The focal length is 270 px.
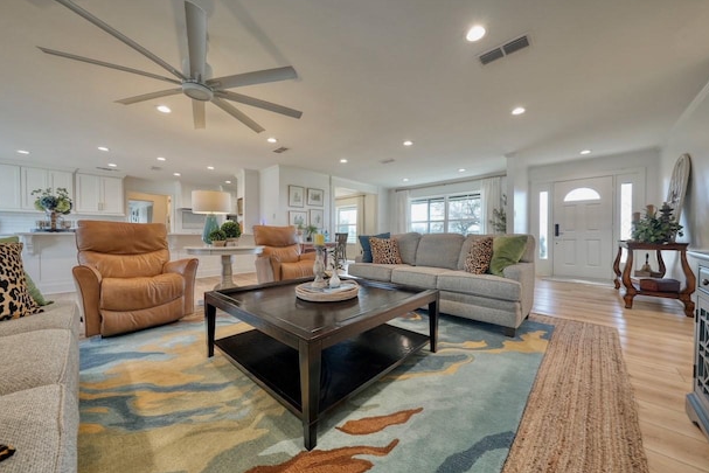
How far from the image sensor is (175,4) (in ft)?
5.43

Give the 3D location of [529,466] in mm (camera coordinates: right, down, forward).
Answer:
(666, 879, 1034)

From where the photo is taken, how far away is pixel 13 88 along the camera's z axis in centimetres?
249

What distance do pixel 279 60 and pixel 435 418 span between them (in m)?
2.66

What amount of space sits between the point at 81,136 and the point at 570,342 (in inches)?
243

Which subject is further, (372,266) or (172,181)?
(172,181)

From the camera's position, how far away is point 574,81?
251 cm

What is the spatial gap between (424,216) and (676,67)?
223 inches

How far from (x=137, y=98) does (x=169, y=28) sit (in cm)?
62

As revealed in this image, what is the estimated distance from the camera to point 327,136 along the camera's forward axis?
392 centimetres

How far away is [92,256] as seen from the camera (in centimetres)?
243

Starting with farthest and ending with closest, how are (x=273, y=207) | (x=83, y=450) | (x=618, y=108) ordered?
(x=273, y=207) > (x=618, y=108) > (x=83, y=450)

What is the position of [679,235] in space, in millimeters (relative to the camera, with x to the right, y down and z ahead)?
(4062, -10, 3457)

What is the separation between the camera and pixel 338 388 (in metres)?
1.30

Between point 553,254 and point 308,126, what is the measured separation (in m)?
5.20

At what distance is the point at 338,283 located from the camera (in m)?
1.93

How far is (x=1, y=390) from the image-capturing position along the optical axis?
783 millimetres

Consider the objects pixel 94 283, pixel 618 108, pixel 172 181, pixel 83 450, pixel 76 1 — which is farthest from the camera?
pixel 172 181

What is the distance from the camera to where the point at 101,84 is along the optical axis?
8.10 feet

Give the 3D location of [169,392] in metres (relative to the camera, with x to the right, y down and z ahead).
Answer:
(-1.01, 0.86, 1.46)

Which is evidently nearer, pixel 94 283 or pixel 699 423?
pixel 699 423

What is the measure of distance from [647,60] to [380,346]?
311 centimetres

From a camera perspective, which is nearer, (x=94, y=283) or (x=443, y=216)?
(x=94, y=283)
